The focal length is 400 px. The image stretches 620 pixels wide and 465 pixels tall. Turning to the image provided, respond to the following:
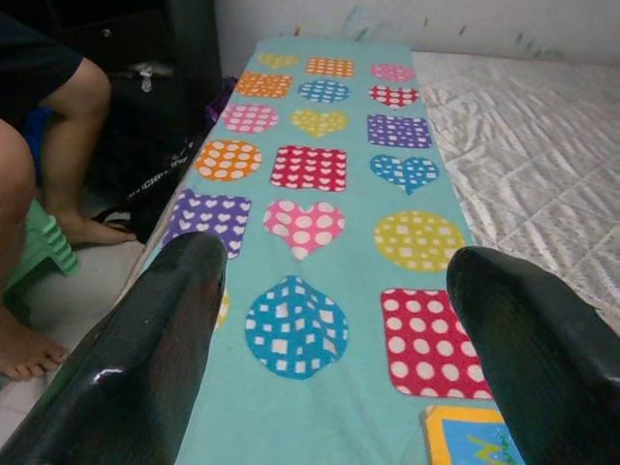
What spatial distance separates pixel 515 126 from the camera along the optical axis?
888 millimetres

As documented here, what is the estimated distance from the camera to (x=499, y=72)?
1163 mm

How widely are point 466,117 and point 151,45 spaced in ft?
2.593

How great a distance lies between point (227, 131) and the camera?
31.44 inches

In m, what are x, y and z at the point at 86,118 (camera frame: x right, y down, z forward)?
(-0.508, -0.255, 0.881)

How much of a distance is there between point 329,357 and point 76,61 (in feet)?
2.723

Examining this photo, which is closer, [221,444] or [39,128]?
[221,444]

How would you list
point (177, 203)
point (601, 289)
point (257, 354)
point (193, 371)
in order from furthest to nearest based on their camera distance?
point (177, 203) > point (601, 289) > point (257, 354) > point (193, 371)

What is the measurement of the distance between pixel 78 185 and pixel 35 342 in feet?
1.222

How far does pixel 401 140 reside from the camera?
2.663ft

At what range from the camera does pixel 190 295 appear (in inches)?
2.89

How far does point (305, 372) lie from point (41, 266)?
93.4 cm

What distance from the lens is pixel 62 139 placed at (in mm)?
886

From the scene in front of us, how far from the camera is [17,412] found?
2.573ft

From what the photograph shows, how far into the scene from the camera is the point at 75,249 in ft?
3.553

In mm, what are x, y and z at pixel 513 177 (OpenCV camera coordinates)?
(369, -101, 726)

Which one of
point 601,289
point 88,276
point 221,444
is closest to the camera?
point 221,444

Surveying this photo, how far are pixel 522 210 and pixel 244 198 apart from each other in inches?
18.04

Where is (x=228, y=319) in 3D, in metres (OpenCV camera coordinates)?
(-0.101, 0.102, 0.466)

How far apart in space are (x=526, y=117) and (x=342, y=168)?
51.4cm

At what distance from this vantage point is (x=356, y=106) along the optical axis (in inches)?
36.19

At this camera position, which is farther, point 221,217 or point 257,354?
point 221,217

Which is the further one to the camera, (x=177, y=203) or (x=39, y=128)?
(x=39, y=128)
